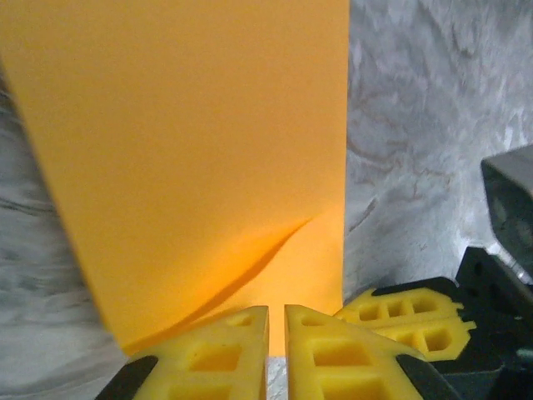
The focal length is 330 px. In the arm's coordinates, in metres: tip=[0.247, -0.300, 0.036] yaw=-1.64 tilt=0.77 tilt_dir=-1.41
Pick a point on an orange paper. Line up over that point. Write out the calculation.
Orange paper: at (186, 121)
Where the gripper would land: (233, 295)
Offset right in the image ≈ -0.012 m
Offset up in the image ≈ 0.055 m
Image right, in the arm's axes = (cos(yaw), sin(yaw)) = (cos(-1.64), sin(-1.64)) = (-0.069, -0.998)
Image up, in the arm's axes = (-sin(yaw), cos(yaw)) = (0.998, -0.069)
Move = offset right * image right + offset up * image up = -0.012 * (-0.069, -0.998) + 0.055 * (0.998, -0.069) = (0.056, 0.008) m
Target = tip + move = (0.247, -0.300) + (0.056, 0.008) = (0.303, -0.292) m
Length of the move = sqrt(0.056^2 + 0.008^2) = 0.057 m
Lined up to begin with (within 0.02 m)? 0.057 >= 0.02, so no
